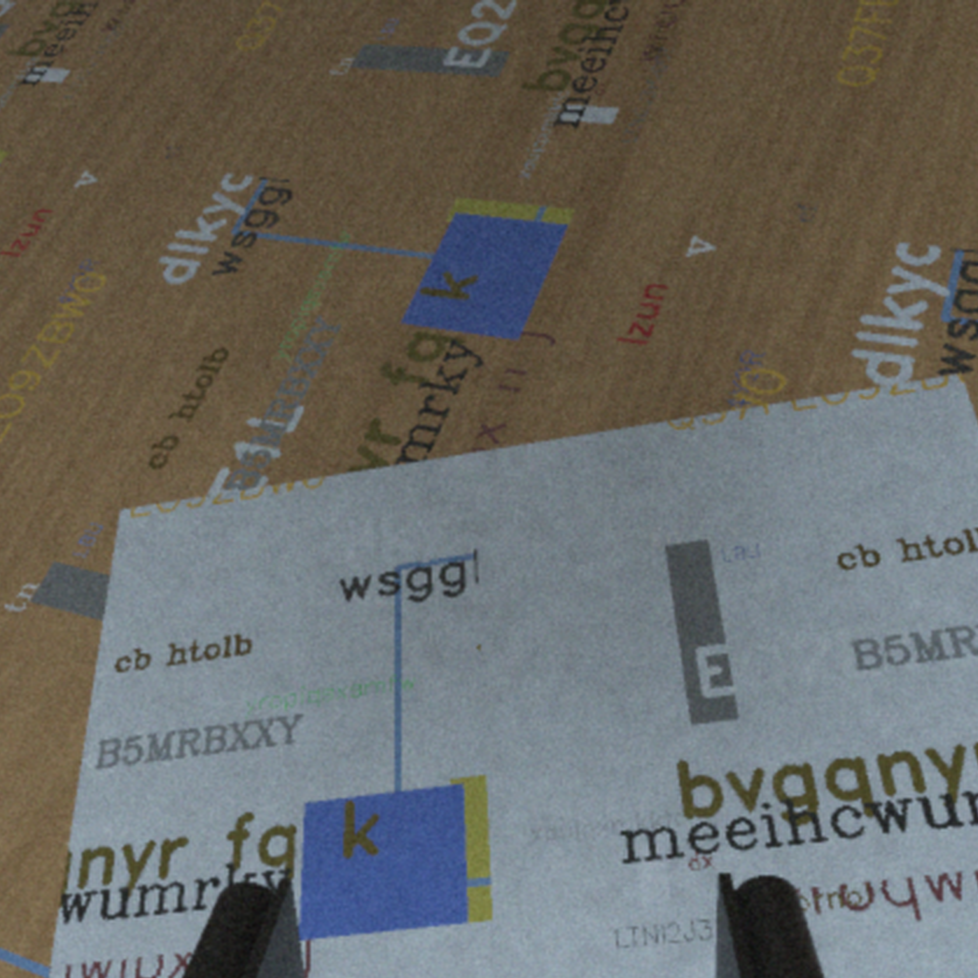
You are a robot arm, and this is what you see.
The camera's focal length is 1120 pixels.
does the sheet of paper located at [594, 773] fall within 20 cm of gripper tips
yes

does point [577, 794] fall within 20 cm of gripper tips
yes

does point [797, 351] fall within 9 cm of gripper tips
no

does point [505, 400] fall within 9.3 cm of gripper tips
no

